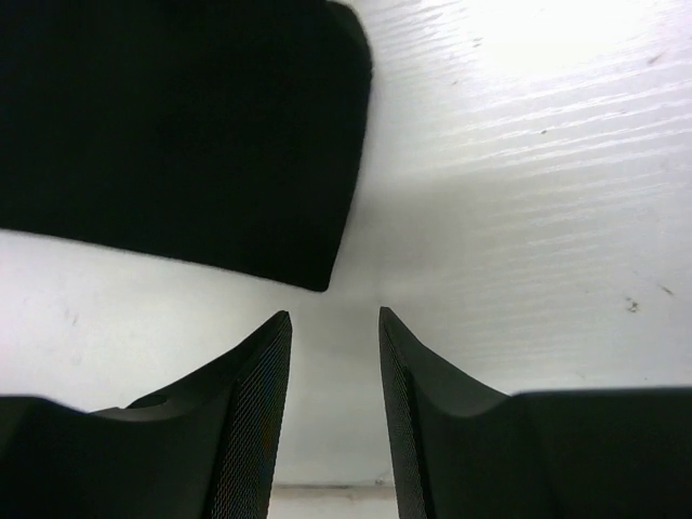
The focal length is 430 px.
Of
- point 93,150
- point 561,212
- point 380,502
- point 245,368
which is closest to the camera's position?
point 245,368

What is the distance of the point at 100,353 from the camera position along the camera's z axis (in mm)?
199

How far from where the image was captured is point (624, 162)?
0.125m

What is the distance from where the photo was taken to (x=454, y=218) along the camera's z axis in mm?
142

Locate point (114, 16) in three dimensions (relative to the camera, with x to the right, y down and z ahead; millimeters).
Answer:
(-80, -84, 144)

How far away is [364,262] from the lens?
154 mm

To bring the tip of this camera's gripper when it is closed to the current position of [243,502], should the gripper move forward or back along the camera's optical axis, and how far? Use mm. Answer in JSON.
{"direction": "back", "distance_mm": 65}

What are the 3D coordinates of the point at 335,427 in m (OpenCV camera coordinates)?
(-0.005, 0.070, 0.181)

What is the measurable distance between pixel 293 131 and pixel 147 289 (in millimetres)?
94

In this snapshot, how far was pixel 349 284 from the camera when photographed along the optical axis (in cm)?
15.8

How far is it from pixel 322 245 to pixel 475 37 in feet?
0.270

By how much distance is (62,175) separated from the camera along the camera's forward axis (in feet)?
0.557

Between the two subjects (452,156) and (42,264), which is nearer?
(452,156)

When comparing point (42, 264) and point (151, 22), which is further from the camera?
point (42, 264)

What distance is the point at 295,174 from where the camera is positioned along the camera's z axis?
149 millimetres

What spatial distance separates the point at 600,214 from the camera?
0.429 ft

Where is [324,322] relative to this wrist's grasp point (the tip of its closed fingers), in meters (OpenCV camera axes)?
(-0.004, 0.004, 0.017)

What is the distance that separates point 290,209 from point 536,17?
0.096 metres

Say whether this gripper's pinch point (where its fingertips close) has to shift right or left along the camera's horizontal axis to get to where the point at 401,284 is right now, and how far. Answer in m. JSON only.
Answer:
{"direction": "right", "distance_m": 0.024}

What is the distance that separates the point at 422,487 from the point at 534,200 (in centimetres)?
10.0

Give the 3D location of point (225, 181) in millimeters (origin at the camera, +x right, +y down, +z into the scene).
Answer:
(-45, -30, 156)

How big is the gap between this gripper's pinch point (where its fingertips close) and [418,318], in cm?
3.2

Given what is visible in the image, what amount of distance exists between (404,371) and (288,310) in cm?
8.5

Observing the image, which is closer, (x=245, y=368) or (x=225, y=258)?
(x=245, y=368)

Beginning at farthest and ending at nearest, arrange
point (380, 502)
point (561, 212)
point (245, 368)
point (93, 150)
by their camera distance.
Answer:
1. point (380, 502)
2. point (93, 150)
3. point (561, 212)
4. point (245, 368)

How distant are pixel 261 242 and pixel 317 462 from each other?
10.3 centimetres

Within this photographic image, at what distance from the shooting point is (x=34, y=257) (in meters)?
0.189
